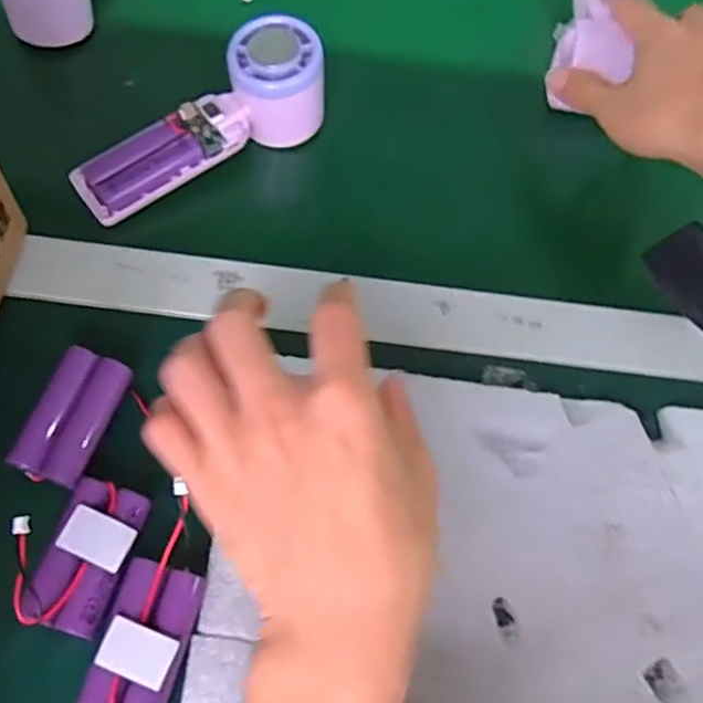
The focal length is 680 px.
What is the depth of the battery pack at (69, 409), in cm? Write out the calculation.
Endpoints: (104, 357), (36, 480)
True size ≈ 7.0 cm
Size in the image = √((104 - 36)² + (480 - 357)²) = 141 px
Distance from the camera = focal length · true size / size in the image = 680 · 7.0 / 141 = 33.8 cm
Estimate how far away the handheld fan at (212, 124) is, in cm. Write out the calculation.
Endpoints: (101, 225), (319, 39)
True size ≈ 17.3 cm
Size in the image = √((319 - 101)² + (225 - 39)²) = 287 px
Distance from the camera = focal length · true size / size in the image = 680 · 17.3 / 287 = 41.0 cm
